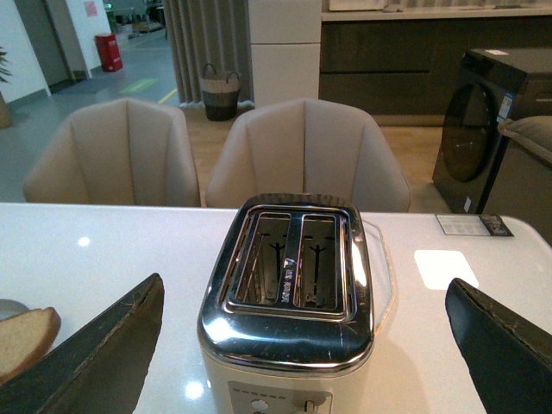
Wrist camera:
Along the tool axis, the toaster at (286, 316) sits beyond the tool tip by 0.132 metres.
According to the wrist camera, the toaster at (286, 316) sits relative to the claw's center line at 0.155 metres down.
